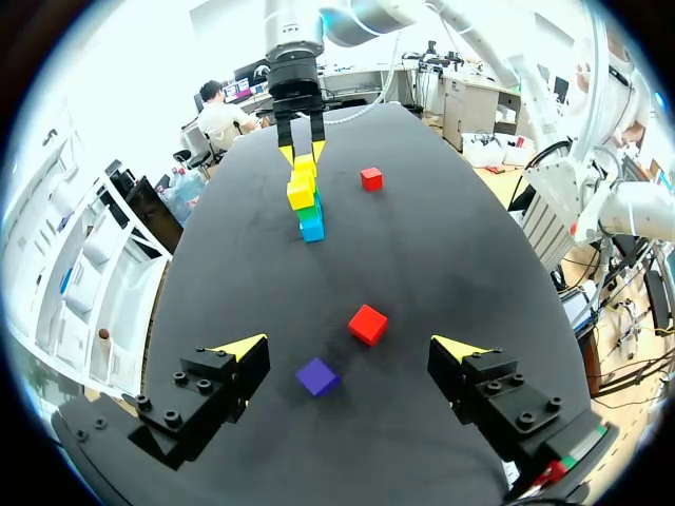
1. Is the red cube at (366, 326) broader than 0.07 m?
no
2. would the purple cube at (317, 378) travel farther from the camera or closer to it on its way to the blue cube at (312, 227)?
farther
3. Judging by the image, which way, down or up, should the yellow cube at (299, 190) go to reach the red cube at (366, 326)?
down
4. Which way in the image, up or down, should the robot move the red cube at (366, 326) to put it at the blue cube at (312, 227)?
up
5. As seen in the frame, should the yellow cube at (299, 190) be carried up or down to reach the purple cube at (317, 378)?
down
